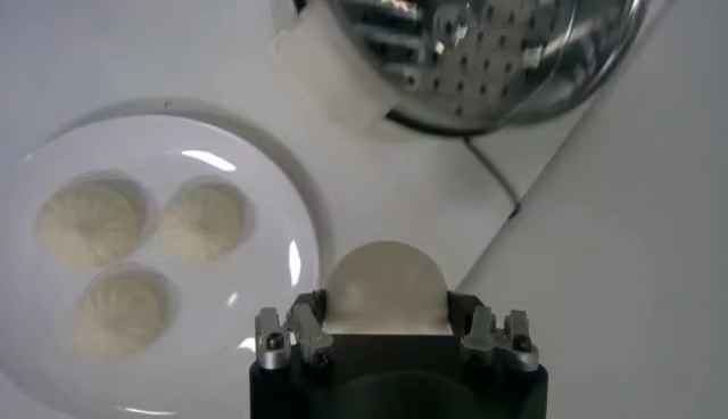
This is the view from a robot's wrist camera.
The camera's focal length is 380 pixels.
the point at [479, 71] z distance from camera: 35 cm.
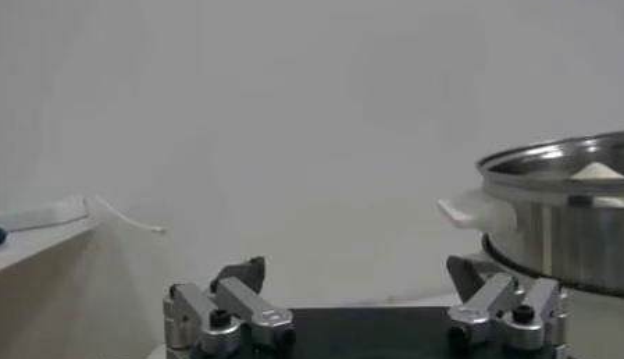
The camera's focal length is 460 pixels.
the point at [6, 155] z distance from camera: 68 cm.
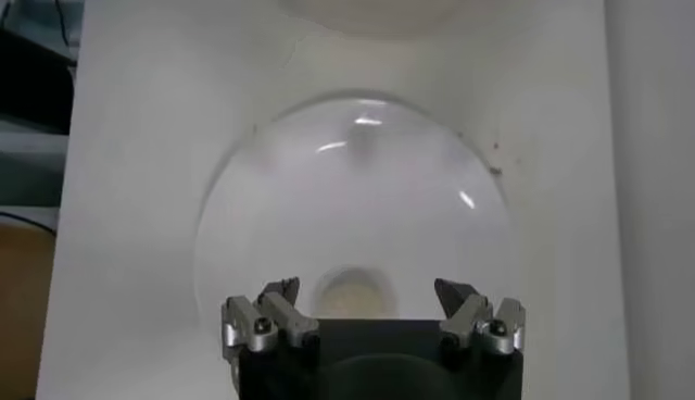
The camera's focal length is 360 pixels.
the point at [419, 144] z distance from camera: 38 cm.
